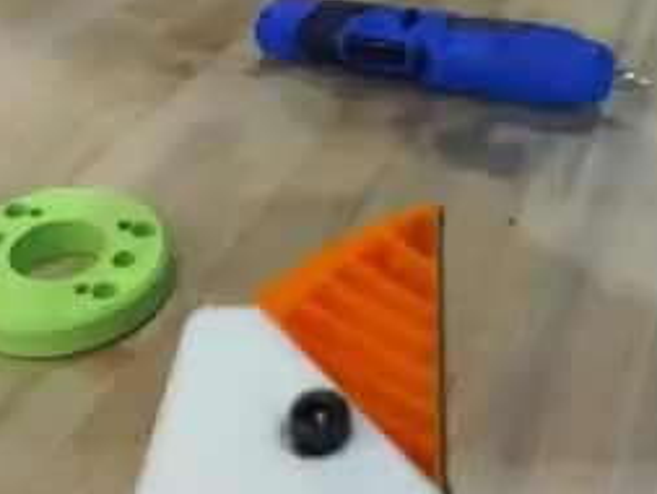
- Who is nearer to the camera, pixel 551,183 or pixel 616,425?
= pixel 616,425
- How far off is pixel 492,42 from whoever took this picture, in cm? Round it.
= 50
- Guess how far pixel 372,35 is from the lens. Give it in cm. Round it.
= 52
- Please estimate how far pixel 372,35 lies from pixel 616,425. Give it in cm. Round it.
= 27
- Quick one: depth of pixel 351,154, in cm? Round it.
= 49
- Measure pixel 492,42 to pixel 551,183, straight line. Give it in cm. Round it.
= 9
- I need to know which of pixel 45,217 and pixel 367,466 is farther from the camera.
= pixel 45,217
